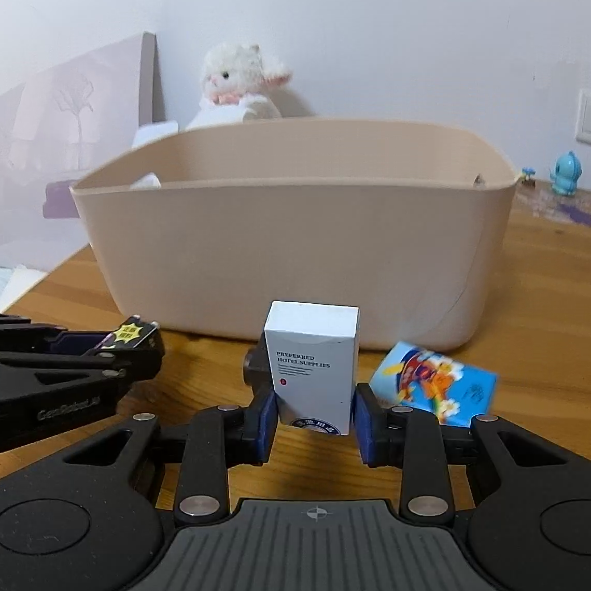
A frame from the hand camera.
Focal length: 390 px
(1) Suppose a depth-based mist overlay is applied to the picture. Which of the small blue figurine at [565, 177] or the blue cartoon tissue pack at [415, 376] would be hidden more by the mist?
1) the small blue figurine 2) the blue cartoon tissue pack
Solution: 1
(2) A vertical line starts at the photo's centre and slides sideways. To cross the small blue figurine at [565, 177] before reaching a side edge, which way should it slide, left or right?
1) left 2) right
Solution: 2
(3) If a robot misplaced the small blue figurine at [565, 177] onto the blue cartoon tissue pack at [415, 376]'s location, which direction in the image fixes it, left or right?
1) left 2) right
Solution: 2
